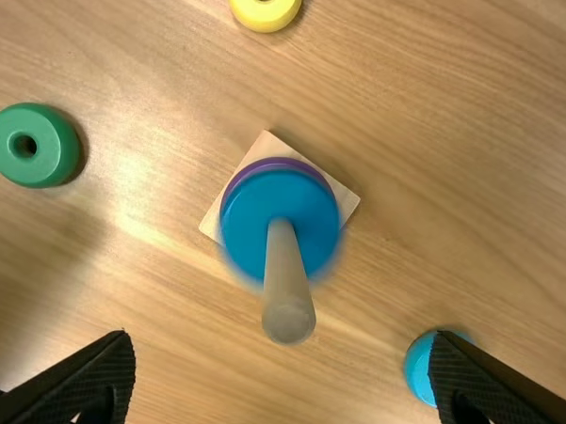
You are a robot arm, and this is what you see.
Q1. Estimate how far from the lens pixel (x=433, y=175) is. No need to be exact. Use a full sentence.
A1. The image puts pixel (x=433, y=175) at a depth of 273 mm.

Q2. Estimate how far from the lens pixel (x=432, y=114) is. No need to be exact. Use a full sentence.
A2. The image puts pixel (x=432, y=114) at a depth of 265 mm.

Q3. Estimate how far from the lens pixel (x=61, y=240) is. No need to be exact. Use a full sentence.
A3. The image puts pixel (x=61, y=240) at a depth of 275 mm.

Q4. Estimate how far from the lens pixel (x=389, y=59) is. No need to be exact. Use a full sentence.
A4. The image puts pixel (x=389, y=59) at a depth of 258 mm.

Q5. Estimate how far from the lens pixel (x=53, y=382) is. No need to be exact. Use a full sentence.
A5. The image puts pixel (x=53, y=382) at a depth of 65 mm.

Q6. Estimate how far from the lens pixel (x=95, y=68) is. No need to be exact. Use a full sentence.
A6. The image puts pixel (x=95, y=68) at a depth of 254 mm.

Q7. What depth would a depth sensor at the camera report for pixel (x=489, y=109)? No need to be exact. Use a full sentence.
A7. The distance from the camera to pixel (x=489, y=109) is 265 mm.

